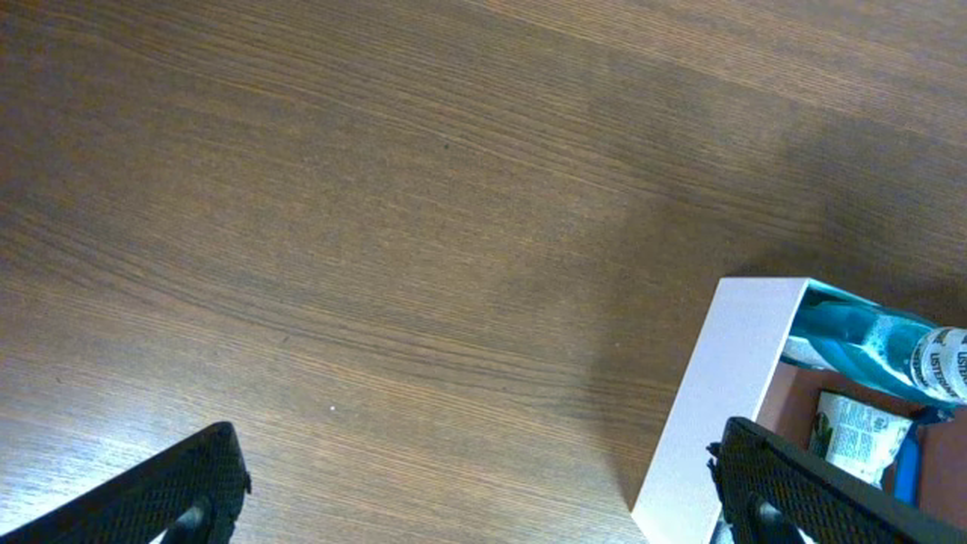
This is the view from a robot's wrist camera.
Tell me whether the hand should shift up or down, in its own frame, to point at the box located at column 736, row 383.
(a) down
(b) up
a
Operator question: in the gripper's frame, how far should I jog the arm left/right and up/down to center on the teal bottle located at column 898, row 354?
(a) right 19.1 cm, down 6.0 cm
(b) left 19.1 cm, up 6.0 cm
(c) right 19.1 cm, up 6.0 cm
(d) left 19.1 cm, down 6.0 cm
a
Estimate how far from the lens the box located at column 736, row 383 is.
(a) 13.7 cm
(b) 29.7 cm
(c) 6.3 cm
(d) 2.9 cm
b
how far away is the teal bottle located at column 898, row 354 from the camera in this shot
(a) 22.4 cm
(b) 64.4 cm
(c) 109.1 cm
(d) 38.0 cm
a
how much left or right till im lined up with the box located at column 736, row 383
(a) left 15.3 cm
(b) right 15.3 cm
b
